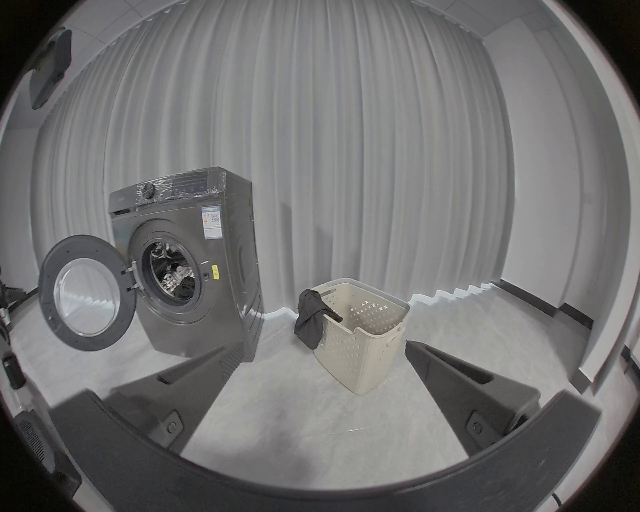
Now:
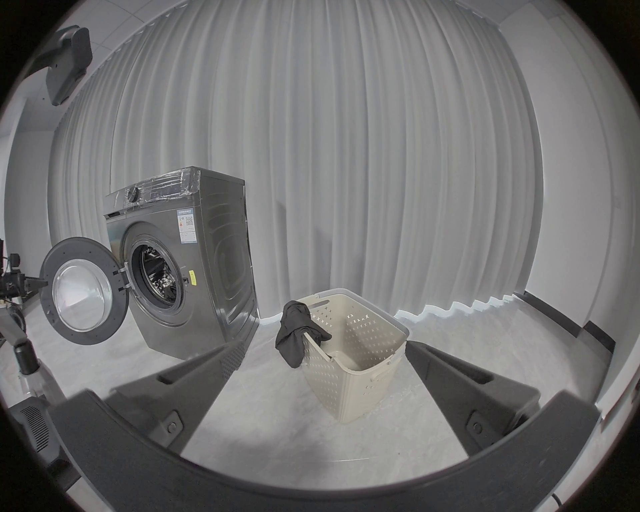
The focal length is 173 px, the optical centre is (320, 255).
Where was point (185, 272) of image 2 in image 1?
[207, 267]
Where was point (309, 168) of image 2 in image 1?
[311, 172]
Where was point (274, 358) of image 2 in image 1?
[286, 348]
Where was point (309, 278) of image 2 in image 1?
[310, 273]
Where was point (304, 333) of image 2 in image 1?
[323, 315]
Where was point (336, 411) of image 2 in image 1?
[354, 383]
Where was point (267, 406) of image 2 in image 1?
[288, 390]
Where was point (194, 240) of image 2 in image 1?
[219, 236]
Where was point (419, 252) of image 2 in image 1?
[406, 246]
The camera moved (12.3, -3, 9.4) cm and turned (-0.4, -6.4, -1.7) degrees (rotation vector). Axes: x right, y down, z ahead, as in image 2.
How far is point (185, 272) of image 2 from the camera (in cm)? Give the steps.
In image 1: (207, 267)
Lens distortion: too large to triangulate
Depth ≈ 51.0 cm
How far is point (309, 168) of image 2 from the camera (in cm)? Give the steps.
In image 1: (311, 172)
Lens distortion: too large to triangulate
Depth ≈ 82.8 cm
